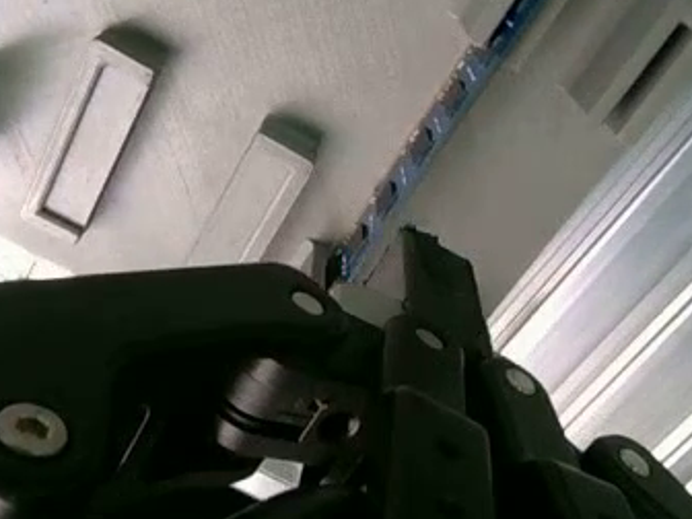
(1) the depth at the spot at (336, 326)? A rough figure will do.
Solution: 12cm
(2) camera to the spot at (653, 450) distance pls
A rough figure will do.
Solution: 28cm
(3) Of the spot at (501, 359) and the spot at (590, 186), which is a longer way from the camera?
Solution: the spot at (590, 186)
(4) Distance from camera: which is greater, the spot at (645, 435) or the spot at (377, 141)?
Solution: the spot at (645, 435)
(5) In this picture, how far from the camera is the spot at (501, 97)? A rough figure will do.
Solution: 22cm
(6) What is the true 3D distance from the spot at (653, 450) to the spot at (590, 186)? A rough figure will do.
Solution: 11cm
